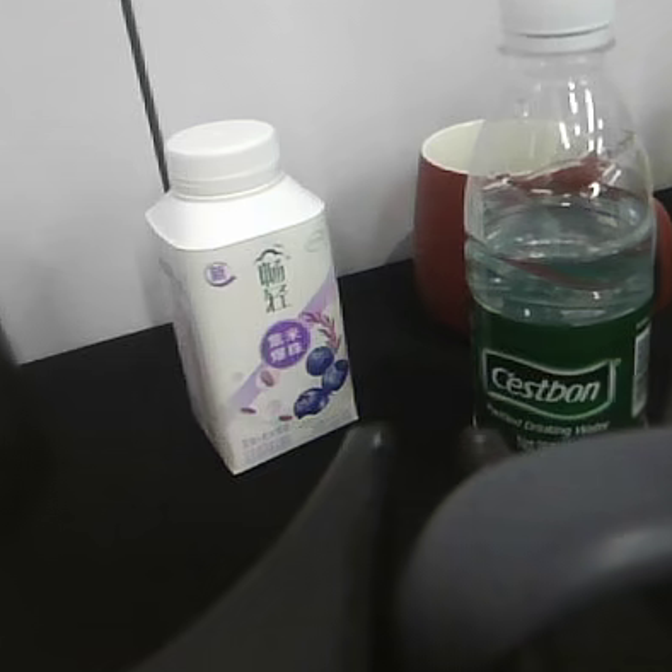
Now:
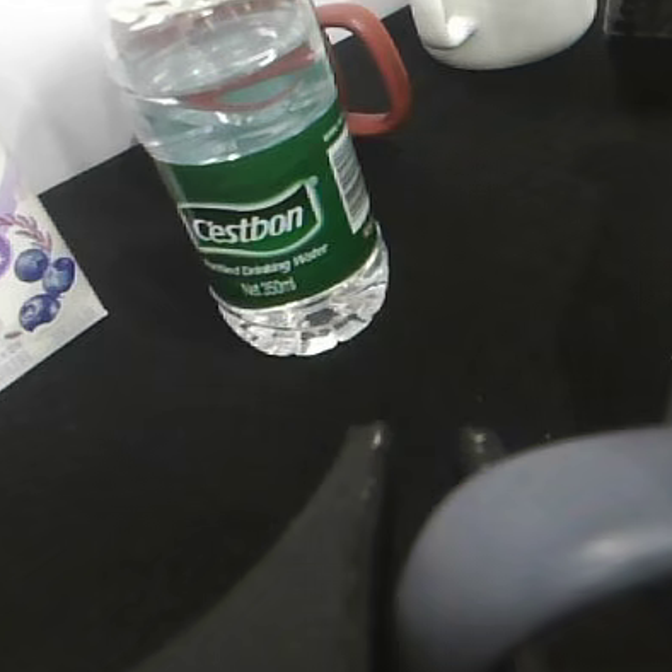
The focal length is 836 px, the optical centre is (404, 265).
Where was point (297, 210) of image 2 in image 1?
[595, 385]
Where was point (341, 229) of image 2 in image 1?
[625, 411]
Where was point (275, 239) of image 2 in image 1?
[567, 405]
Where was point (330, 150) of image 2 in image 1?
[637, 339]
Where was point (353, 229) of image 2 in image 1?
[633, 414]
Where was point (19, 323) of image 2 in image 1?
[293, 409]
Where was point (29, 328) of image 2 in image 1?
[299, 415]
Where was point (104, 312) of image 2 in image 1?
[356, 417]
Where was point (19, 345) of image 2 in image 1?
[286, 428]
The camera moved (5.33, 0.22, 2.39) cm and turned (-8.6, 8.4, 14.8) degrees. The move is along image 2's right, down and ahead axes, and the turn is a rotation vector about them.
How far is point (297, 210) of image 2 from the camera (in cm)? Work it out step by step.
Same point in image 1: (595, 385)
Lens distortion: small
Corrected for the turn = (595, 385) rotated by (8.6, -8.4, -14.8) degrees = (477, 223)
Shift in x = 477 - 297 = 180 px
Pixels from centre = 477 - 404 = 73 px
Depth = (focal length × move right - pixels from centre × move ahead) / shift = (836 × 5.33 - 73 × 2.39) / 180 = (4455.88 - 174.47) / 180 = 4281.41 / 180 = 23.8 cm
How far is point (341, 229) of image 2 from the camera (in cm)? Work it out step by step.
Same point in image 1: (625, 411)
Lens distortion: small
Corrected for the turn = (625, 411) rotated by (8.6, -8.4, -14.8) degrees = (510, 240)
Shift in x = 510 - 341 = 169 px
Pixels from centre = 510 - 404 = 106 px
Depth = (focal length × move right - pixels from centre × move ahead) / shift = (836 × 5.33 - 106 × 2.39) / 169 = (4455.88 - 253.34) / 169 = 4202.54 / 169 = 24.9 cm
